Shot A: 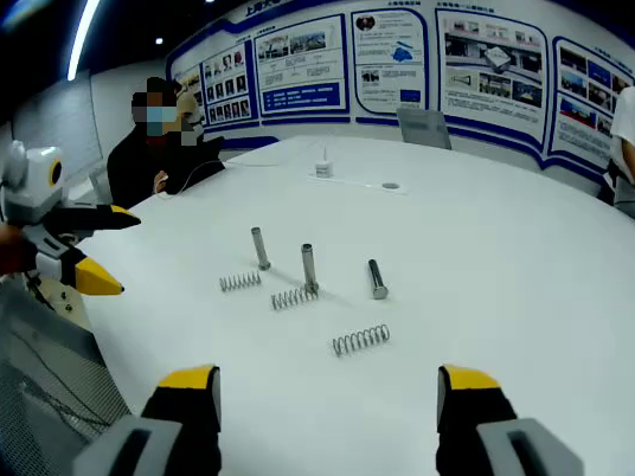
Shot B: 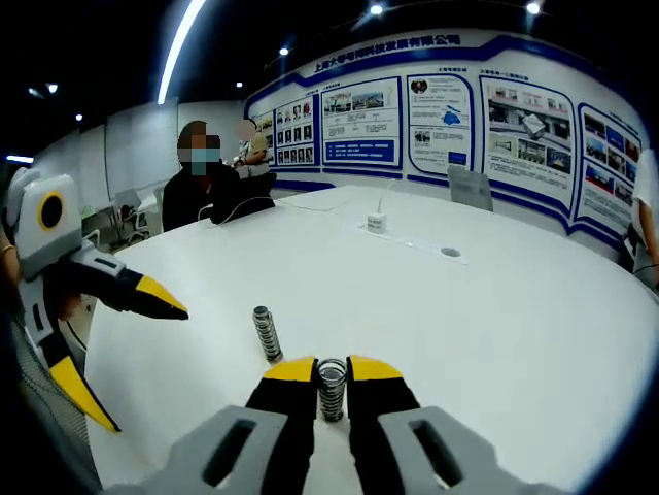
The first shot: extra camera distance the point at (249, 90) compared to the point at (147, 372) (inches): 97.9
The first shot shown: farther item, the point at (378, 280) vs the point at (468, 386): point at (378, 280)
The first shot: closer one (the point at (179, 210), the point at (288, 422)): point at (288, 422)
